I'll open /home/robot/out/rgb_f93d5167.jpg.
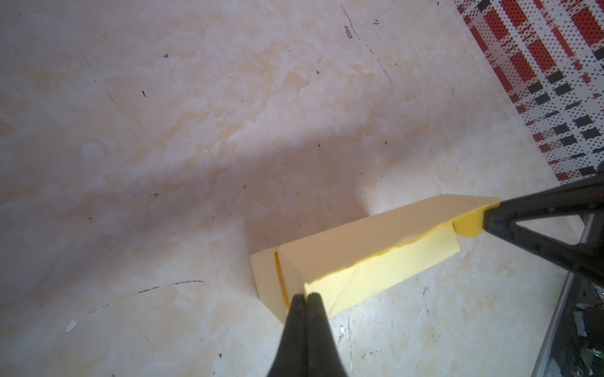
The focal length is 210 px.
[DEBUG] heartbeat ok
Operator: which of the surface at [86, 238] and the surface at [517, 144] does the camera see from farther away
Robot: surface at [517, 144]
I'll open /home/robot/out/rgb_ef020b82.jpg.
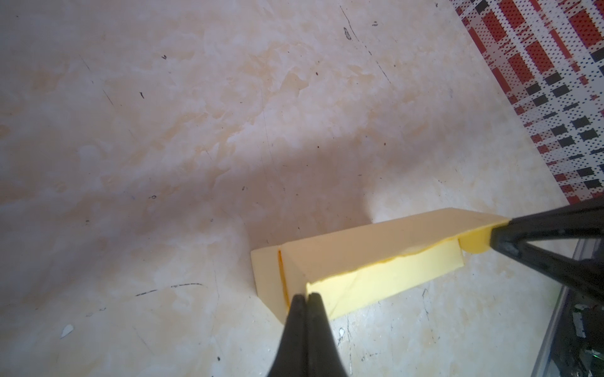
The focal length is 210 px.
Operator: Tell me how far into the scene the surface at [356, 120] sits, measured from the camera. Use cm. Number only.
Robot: 30.1
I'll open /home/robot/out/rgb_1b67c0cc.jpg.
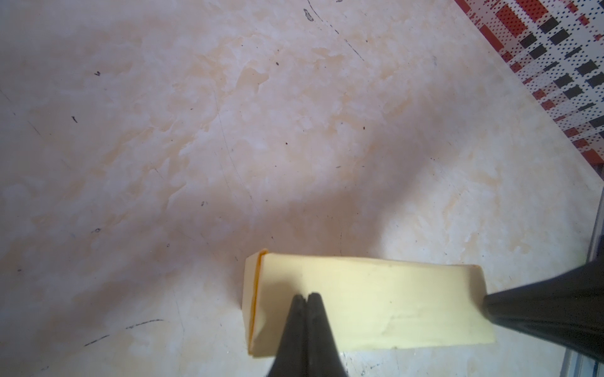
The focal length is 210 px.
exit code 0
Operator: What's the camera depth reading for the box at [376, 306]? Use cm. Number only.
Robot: 11.1
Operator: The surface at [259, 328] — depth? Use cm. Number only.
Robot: 9.3
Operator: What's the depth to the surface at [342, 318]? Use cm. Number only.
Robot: 10.5
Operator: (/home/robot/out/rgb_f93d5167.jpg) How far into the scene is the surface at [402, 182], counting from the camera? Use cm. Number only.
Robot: 30.4
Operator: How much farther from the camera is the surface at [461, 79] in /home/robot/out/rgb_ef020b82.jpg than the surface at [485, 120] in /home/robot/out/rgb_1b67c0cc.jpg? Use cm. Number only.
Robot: 6.8
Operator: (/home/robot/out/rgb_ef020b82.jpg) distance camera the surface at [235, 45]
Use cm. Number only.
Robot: 25.7
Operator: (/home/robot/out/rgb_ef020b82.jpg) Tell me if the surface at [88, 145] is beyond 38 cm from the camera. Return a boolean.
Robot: false
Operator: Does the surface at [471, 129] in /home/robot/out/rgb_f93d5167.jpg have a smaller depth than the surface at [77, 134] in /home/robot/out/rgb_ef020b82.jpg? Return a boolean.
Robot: false
